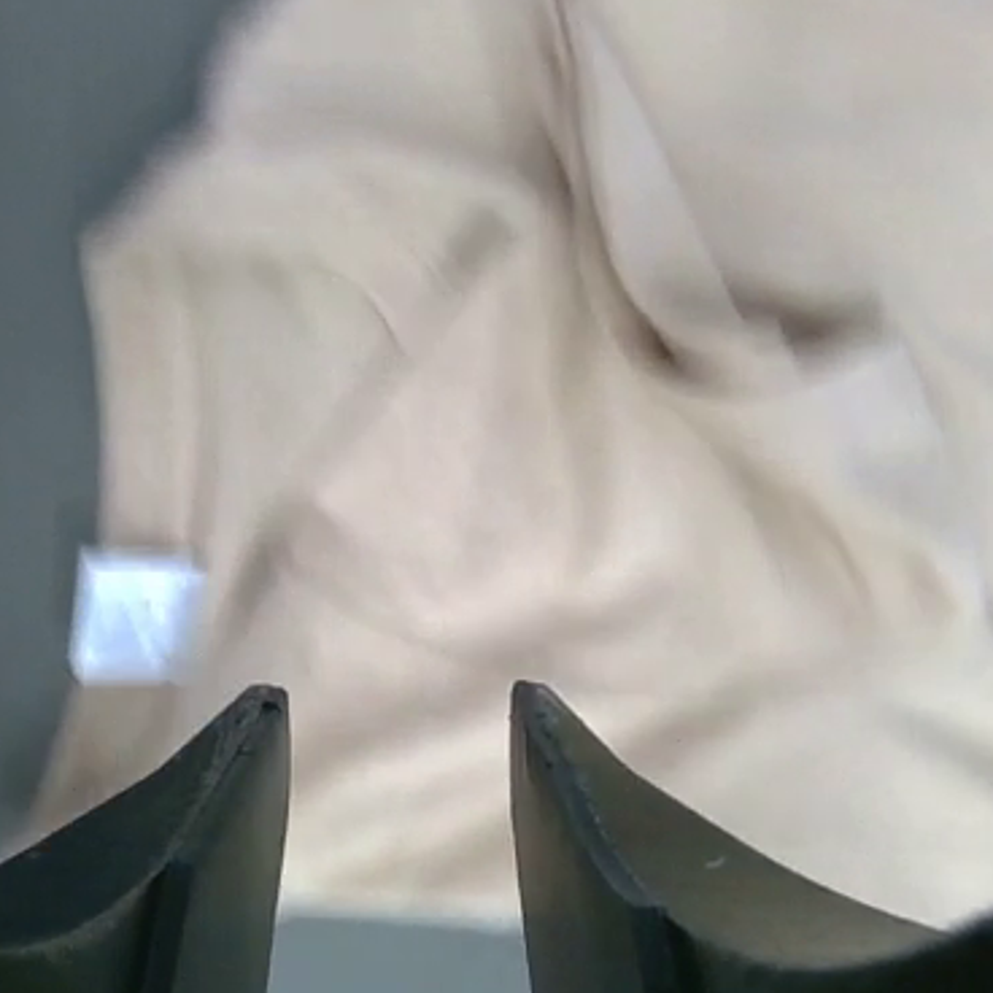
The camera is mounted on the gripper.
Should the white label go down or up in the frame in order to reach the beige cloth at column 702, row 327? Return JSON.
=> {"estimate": "up"}
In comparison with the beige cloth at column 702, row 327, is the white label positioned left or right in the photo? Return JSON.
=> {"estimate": "left"}
